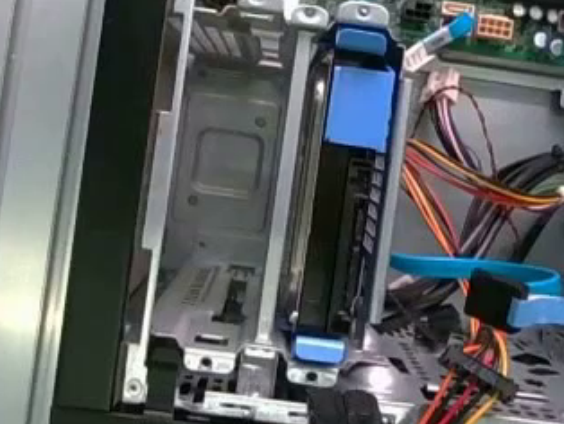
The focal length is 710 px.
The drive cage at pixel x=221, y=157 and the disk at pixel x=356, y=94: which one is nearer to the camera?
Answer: the disk
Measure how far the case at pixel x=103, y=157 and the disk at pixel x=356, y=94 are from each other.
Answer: 0.086 m
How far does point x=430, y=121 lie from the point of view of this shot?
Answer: 0.387 m
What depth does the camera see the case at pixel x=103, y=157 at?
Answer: 0.225 m
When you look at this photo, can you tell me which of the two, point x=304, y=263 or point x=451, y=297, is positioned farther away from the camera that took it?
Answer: point x=451, y=297
